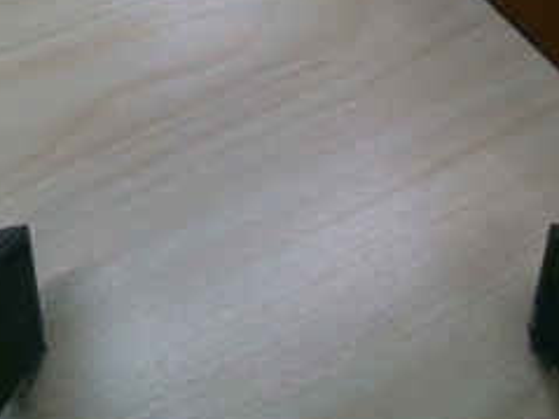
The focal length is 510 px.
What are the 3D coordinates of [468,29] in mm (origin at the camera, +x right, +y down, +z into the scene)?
(50, -48, 139)

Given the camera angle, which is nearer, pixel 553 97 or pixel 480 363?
pixel 480 363

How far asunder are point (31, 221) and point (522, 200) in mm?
109

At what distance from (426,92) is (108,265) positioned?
86 millimetres

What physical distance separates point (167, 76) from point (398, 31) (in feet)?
0.204

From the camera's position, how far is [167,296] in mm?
102

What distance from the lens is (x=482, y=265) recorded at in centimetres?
11.0

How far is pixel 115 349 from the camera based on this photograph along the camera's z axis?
0.317 feet

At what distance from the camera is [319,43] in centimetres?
13.4

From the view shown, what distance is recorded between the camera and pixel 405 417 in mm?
95

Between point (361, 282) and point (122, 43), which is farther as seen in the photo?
point (122, 43)

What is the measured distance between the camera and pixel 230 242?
4.26 inches

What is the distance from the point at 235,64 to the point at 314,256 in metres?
0.055

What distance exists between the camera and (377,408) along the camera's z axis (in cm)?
9.6

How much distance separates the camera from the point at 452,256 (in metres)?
0.110

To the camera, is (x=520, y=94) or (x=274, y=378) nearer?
(x=274, y=378)

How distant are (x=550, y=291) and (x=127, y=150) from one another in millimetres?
89

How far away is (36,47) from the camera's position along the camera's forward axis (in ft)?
0.419

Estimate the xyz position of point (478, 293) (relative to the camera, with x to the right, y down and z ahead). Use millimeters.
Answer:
(40, 17, 107)

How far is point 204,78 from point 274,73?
1.8cm

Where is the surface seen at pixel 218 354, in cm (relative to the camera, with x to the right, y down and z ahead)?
(-1.2, 2.8, 9.8)
